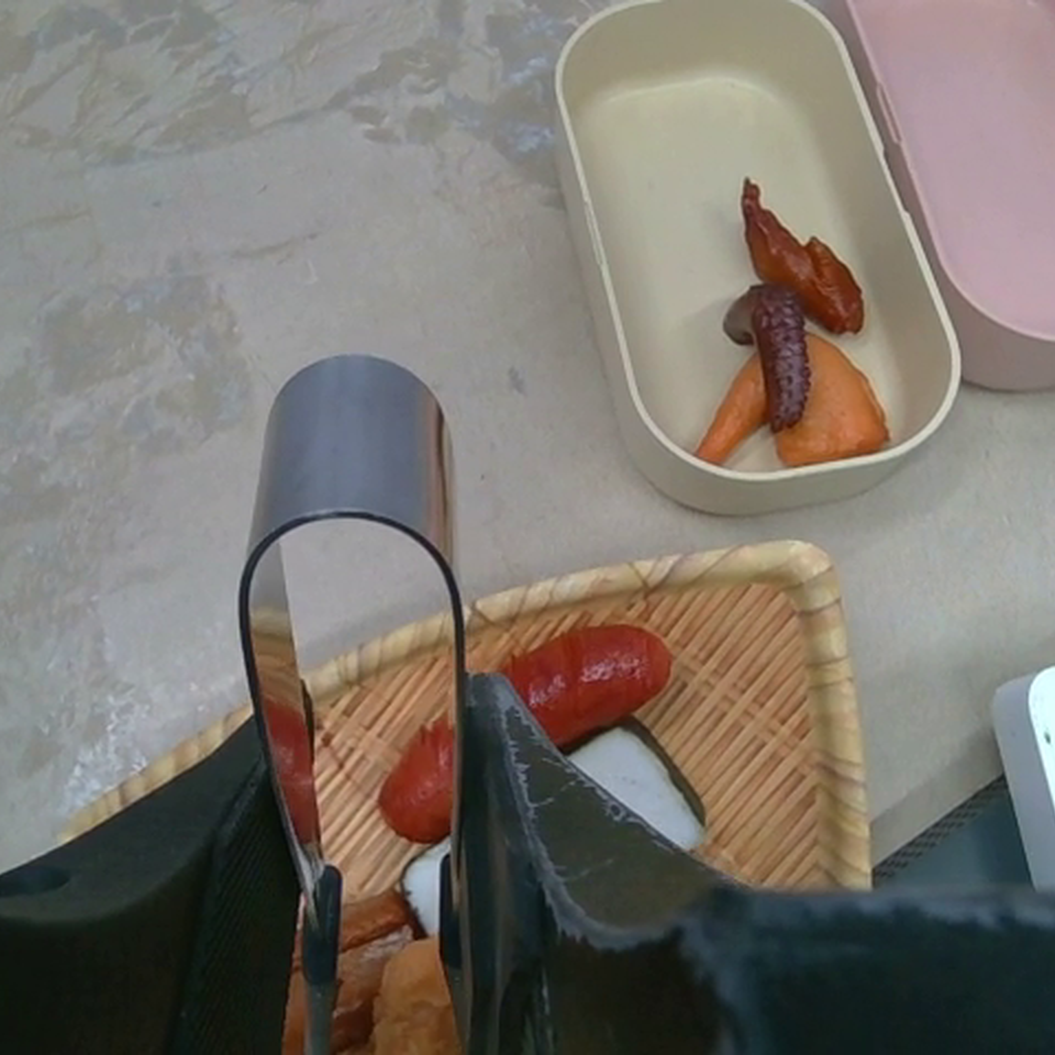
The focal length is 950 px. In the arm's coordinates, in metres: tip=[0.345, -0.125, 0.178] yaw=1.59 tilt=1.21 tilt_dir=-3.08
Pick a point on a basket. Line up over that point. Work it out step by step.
Basket: pixel (754, 726)
Spot straight below the gripper: (398, 690)
Gap right in the image: about 0.081 m
Gap up in the image: about 0.013 m (measured parallel to the ground, though from here the point appears below the landing spot)
Image right, in the arm's axes = (cos(yaw), sin(yaw)) = (cos(1.59), sin(1.59)) = (-0.019, 1.000)
Image up, in the arm's axes = (-sin(yaw), cos(yaw)) = (-1.000, -0.019)
Move = gap right * image right + gap up * image up = 0.081 * (-0.019, 1.000) + 0.013 * (-1.000, -0.019) = (-0.015, 0.081) m
Goal = tip + move = (0.345, -0.125) + (-0.015, 0.081) = (0.330, -0.044) m
Length of the move = sqrt((-0.015)^2 + 0.081^2) = 0.082 m
Lined up to begin with (within 0.02 m)? 0.082 >= 0.02, so no
